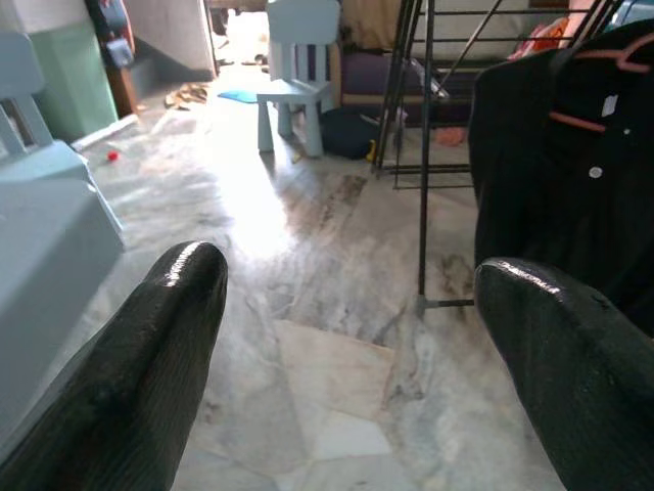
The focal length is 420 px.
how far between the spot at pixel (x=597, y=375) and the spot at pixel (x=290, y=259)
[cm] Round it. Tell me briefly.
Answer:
Best guess: 129 centimeters.
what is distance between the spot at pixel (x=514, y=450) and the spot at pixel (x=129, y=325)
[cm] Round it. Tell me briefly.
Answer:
Straight line: 98 centimeters.
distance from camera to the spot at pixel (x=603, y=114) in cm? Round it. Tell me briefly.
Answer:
About 50 centimeters from the camera.
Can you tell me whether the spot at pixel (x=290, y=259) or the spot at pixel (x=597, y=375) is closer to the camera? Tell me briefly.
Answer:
The spot at pixel (x=597, y=375) is the nearer one.
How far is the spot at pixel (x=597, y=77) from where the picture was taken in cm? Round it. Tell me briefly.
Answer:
I'd estimate 49 centimeters.
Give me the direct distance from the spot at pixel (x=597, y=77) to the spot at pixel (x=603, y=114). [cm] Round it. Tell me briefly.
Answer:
Around 4 centimeters, point to point.
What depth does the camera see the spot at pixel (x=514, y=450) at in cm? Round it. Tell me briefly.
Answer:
Close to 85 centimeters.
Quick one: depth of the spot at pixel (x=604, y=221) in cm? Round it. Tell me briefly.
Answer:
The depth is 53 centimeters.
